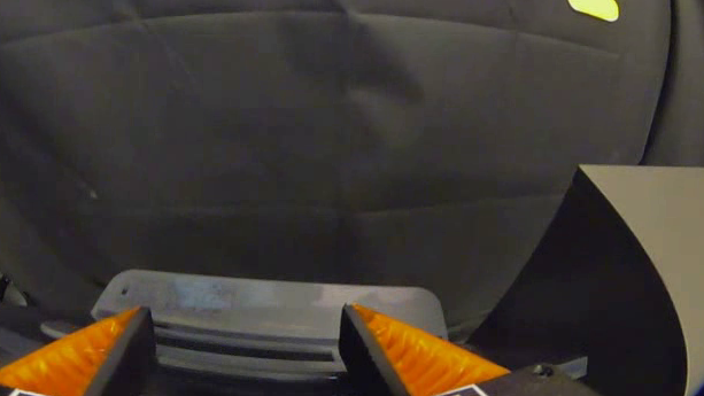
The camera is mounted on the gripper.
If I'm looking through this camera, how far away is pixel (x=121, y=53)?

Roughly 460 millimeters.

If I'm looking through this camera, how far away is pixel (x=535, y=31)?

Roughly 581 millimeters.

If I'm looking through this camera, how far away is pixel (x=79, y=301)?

Roughly 758 millimeters.

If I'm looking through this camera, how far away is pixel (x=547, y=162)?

Roughly 750 millimeters.

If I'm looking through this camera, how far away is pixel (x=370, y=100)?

Roughly 601 millimeters.

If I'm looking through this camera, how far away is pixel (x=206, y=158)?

Roughly 600 millimeters.

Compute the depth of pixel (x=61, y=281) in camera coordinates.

Maybe 708 millimeters.

